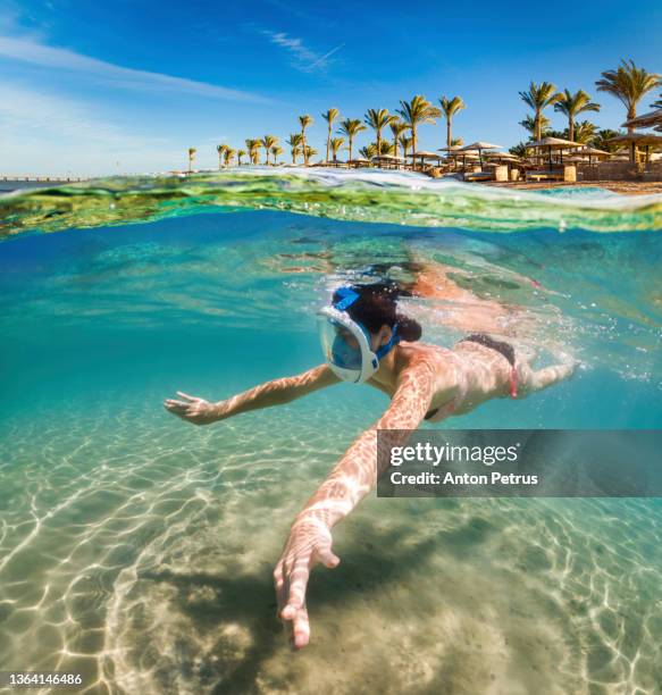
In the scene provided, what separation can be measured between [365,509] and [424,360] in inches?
178

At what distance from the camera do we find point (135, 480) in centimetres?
877

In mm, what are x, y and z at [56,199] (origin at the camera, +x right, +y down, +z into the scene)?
(-5346, -2883, 8469)

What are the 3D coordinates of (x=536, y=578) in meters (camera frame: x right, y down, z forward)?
(2.81, 3.16, 5.95)

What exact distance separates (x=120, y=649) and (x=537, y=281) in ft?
35.8

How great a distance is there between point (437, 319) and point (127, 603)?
45.2ft

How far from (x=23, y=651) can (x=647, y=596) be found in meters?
7.65

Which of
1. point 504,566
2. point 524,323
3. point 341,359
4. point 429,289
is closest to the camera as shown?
point 341,359

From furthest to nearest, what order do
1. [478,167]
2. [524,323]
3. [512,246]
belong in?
[478,167] → [524,323] → [512,246]

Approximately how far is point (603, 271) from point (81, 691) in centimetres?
1160

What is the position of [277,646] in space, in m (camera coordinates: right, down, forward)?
(-0.55, 3.08, 4.48)

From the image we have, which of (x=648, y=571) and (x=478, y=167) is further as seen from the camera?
(x=478, y=167)

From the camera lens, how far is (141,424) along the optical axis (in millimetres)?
15188

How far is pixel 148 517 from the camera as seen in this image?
7078mm

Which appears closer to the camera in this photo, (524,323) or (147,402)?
(524,323)

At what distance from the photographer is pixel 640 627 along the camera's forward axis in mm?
5273

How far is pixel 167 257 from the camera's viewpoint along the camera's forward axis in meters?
14.4

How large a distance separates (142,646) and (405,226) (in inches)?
315

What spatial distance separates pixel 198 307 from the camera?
80.6ft

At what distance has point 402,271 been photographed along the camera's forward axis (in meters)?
11.7

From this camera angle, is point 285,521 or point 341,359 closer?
point 341,359

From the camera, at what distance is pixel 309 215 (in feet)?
30.1

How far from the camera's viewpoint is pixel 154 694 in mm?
3961
